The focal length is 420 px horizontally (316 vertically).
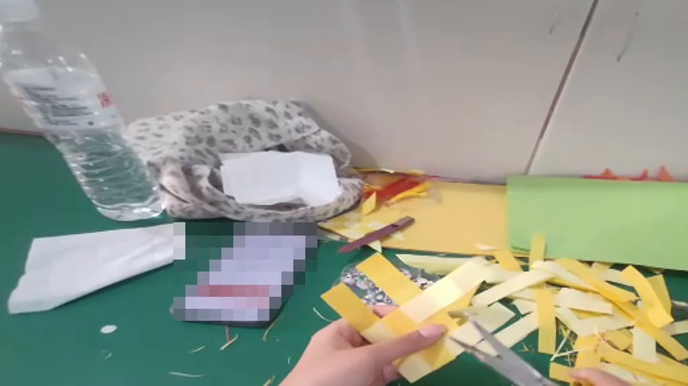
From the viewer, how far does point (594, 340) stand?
0.972 feet

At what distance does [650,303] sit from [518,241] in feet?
0.53

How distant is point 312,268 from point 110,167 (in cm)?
22.2

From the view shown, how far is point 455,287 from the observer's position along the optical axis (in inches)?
9.93

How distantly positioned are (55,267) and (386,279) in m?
0.32

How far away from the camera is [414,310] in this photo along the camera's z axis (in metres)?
0.26

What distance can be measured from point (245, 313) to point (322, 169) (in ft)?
0.84

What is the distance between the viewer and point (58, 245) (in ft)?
1.51

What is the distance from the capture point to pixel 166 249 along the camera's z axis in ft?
1.52

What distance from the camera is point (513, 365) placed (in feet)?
0.66

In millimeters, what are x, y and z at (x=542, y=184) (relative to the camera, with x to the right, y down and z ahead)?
(267, -24, 560)

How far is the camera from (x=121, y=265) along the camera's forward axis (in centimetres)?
43.2

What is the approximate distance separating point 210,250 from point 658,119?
56.1cm

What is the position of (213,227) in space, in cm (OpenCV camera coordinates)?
(-13.1, 4.9, 47.3)

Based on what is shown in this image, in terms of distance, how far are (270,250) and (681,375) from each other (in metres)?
0.41

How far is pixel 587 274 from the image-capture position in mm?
385

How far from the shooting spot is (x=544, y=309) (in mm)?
333

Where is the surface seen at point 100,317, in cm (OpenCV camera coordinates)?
(-19.6, 13.4, 36.4)
